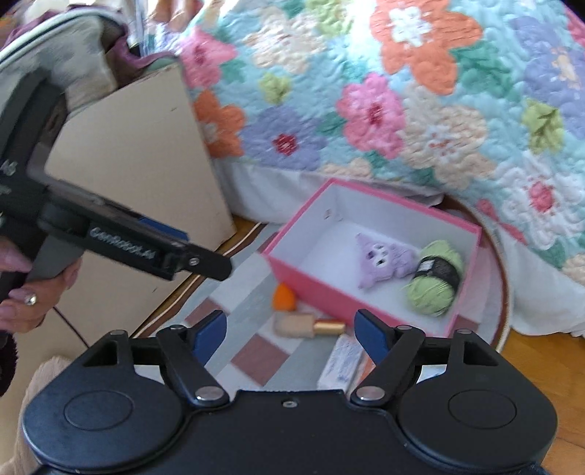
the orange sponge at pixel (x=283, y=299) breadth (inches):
1.5
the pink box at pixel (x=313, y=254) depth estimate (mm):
525
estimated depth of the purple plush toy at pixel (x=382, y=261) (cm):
44.5
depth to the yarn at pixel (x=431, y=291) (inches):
14.3
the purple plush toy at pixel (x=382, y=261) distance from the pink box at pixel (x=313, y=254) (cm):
13.8
